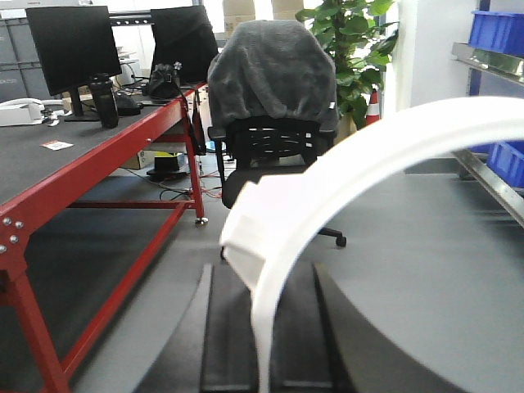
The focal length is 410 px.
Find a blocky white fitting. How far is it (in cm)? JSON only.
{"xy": [254, 229], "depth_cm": 8.9}
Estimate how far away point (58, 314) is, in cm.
173.3
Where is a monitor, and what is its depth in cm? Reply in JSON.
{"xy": [74, 37], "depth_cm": 160.1}
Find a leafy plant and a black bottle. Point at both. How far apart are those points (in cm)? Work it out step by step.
Leafy plant: at (352, 33), depth ~ 261.6 cm
Black bottle: at (102, 98), depth ~ 153.3 cm
Offset in the image plane ~ 134.2 cm
Depth offset = 261.6 - 153.3 = 108.3 cm
Straight-line distance = sqrt(offset in the image plane**2 + depth offset**2) = sqrt(134.2**2 + 108.3**2) = 172.4 cm
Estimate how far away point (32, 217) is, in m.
1.057
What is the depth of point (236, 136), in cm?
202.2
